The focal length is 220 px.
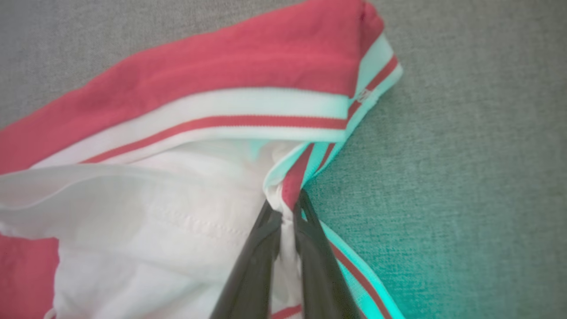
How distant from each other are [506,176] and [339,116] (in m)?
0.077

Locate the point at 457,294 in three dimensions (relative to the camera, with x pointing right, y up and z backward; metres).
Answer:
(0.073, -0.049, -0.089)

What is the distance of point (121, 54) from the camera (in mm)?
115

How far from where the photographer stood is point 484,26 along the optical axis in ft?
0.300

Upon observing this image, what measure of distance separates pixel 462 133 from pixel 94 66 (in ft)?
0.615

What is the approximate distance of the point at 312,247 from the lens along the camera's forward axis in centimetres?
6.9

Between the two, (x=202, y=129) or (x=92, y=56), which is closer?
(x=202, y=129)

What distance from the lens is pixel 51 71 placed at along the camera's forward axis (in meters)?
0.122

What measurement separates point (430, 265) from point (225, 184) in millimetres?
93

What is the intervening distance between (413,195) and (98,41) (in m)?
0.182

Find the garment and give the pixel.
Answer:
(221, 57)

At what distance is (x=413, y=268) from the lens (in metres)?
0.091

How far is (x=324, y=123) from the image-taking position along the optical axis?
76 millimetres

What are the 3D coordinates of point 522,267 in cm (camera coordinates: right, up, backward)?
(9.9, -3.7, -8.6)

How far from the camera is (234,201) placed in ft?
0.311

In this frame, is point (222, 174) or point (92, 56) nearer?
point (222, 174)

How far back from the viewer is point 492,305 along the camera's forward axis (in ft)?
0.286
